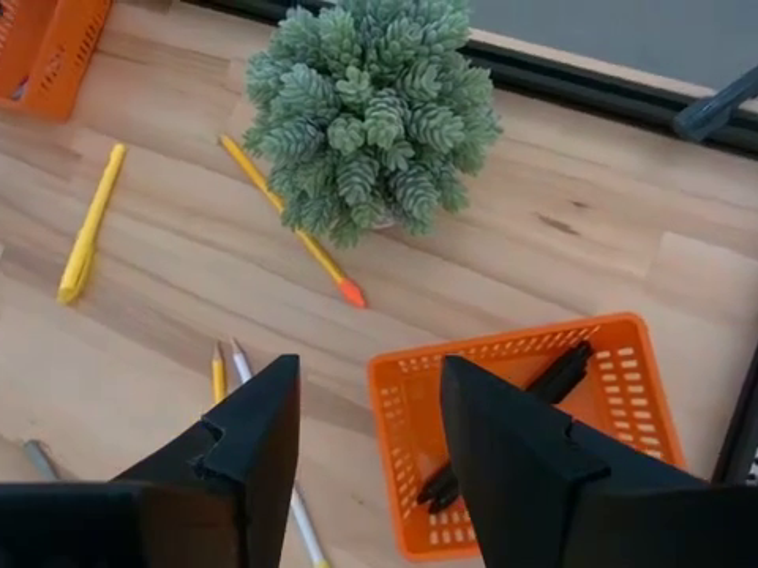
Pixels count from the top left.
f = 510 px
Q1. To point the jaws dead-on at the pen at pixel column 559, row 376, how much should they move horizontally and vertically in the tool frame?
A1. Getting the TCP in line with the pen at pixel column 559, row 376 takes 13.4 cm right and 10.9 cm down.

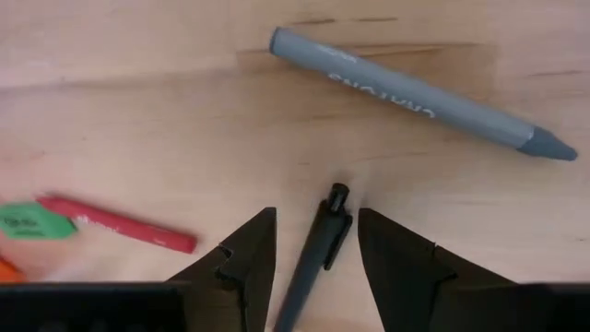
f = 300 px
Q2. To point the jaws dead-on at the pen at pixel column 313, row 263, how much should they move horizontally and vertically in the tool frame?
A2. Getting the TCP in line with the pen at pixel column 313, row 263 takes 0.2 cm left and 2.3 cm down.

